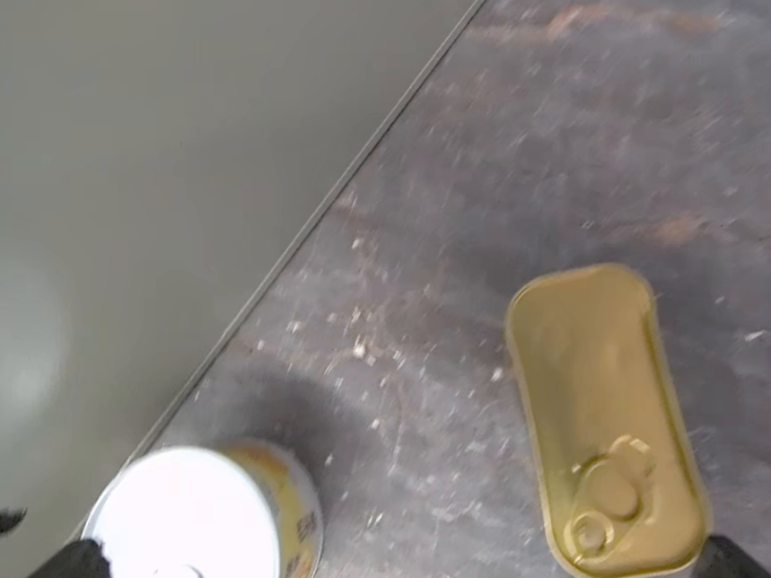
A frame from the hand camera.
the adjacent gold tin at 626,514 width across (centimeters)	5.4
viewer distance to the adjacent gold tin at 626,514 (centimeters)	21.1
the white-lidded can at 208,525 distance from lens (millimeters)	214
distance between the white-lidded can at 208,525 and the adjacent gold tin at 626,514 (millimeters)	147
